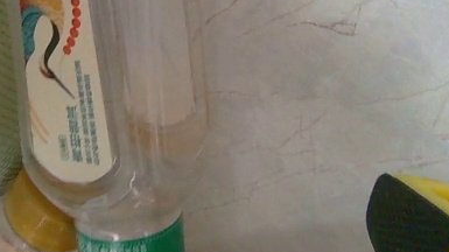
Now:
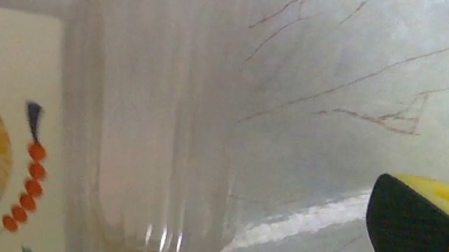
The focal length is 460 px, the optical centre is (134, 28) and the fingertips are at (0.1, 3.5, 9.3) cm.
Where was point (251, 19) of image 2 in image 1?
out of view
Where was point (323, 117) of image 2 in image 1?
[294, 28]
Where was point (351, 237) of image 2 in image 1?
[318, 115]
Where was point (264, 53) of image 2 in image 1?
out of view
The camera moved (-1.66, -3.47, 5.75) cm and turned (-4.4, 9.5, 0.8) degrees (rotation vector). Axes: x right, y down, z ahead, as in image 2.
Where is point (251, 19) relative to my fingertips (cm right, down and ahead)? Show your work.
Match in image 1: out of view, so can't triangulate
Depth by eye ≈ 11.2 cm
Right of the camera = (x - centre x) × depth / focal length = (251 - 134) × 11.2 / 460 = 2.8 cm
Down from the camera = (y - centre y) × depth / focal length = (19 - 28) × 11.2 / 460 = -0.2 cm
From the fingertips = (right, down, depth) - fingertips = (2.8, -0.2, 11.2) - (0.1, 3.5, 9.3) = (2.7, -3.7, 1.9) cm
Would the fingertips close on that exact spot? no
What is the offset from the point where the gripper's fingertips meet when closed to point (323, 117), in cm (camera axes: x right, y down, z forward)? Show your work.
Match in image 1: (294, 28)
Lens distortion: small
Without the rotation = (294, 28) rotated by (4.4, -9.5, -0.8) degrees = (213, -8)
Parallax in y = -8 - 117 = -125 px
Pixels from centre = -8 - 28 = -36 px
Depth = (focal length × move down - pixels from centre × move ahead) / parallax = (460 × (-3.47) - (-36) × 5.75) / (-125) = (-1596.2 - (-207)) / (-125) = -1389.2 / (-125) = 11.1 cm
Right of the camera = (x - centre x) × depth / focal length = (323 - 134) × 11.1 / 460 = 4.6 cm
Down from the camera = (y - centre y) × depth / focal length = (117 - 28) × 11.1 / 460 = 2.1 cm
From the fingertips = (right, down, depth) - fingertips = (4.6, 2.1, 11.1) - (0.1, 3.5, 9.3) = (4.5, -1.4, 1.8) cm
Would the fingertips close on that exact spot? no
